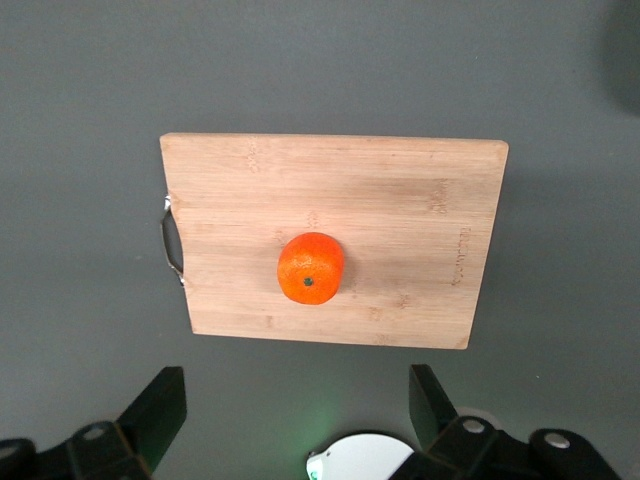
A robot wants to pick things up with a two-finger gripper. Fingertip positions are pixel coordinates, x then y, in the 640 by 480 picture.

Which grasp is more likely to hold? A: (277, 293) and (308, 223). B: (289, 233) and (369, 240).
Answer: A

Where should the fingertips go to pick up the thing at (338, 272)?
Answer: [[269, 257], [352, 276]]

